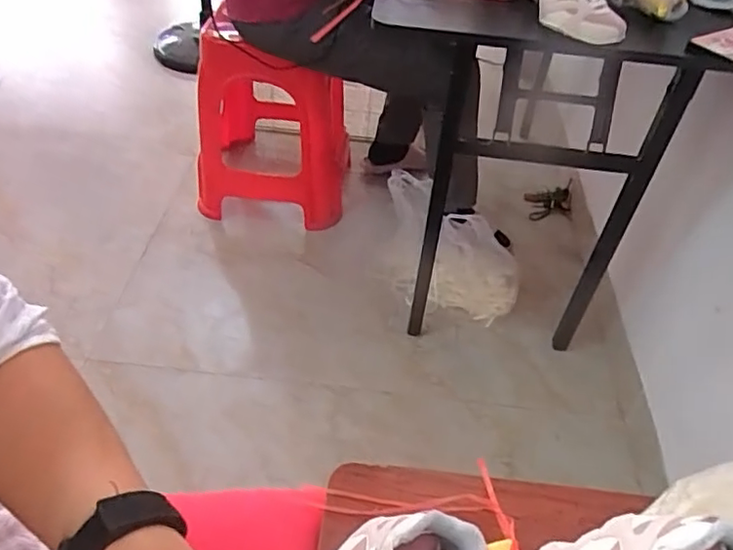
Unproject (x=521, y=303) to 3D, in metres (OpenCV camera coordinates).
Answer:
(0.403, 0.075, 1.547)

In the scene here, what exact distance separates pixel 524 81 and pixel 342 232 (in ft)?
2.400

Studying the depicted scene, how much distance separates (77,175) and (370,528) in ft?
5.508

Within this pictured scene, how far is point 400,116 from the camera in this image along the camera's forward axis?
1.535 meters

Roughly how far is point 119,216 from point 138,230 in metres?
0.092

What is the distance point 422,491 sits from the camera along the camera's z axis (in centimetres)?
55.3

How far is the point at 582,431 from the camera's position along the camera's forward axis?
1.229 m

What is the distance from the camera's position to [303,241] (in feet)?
5.308

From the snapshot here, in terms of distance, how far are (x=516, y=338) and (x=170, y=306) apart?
2.706 feet

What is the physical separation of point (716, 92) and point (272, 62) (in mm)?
903

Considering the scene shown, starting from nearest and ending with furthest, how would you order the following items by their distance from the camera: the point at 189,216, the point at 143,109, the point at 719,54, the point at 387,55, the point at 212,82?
the point at 719,54 → the point at 387,55 → the point at 212,82 → the point at 189,216 → the point at 143,109

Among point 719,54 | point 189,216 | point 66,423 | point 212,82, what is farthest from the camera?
point 189,216

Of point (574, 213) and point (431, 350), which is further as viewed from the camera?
point (574, 213)

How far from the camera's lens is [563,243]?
1651mm

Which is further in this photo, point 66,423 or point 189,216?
point 189,216

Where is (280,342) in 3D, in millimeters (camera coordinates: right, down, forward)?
(-194, 152, 1342)

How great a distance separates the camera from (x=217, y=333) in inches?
53.60

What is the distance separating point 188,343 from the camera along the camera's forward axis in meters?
1.342

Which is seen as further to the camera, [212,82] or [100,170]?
[100,170]

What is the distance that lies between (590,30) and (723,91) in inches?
11.78

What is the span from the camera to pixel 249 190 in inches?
62.39

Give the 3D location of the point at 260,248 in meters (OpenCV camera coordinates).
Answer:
(-0.277, -0.070, 1.565)

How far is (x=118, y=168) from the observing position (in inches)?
71.73
